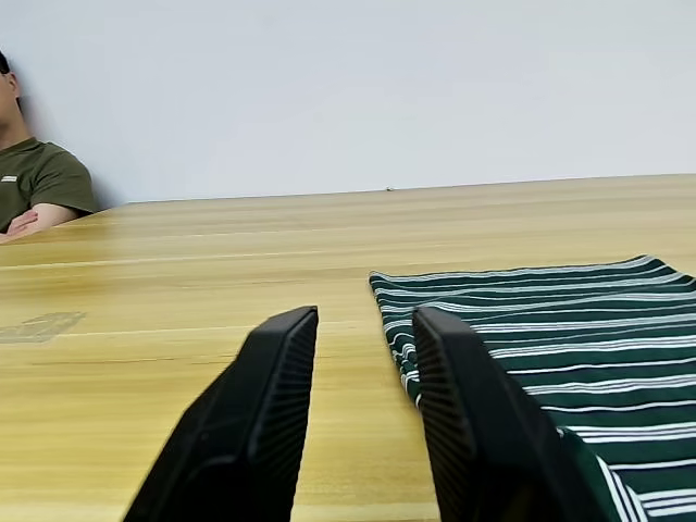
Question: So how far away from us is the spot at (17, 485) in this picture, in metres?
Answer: 0.155 m

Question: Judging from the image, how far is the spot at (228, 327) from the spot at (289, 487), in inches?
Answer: 9.0 in

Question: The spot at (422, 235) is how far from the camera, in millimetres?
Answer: 463 mm

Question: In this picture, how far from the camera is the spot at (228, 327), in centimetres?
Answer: 27.9 cm

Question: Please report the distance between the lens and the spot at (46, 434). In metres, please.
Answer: 0.184 m

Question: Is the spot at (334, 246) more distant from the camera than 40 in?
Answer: No

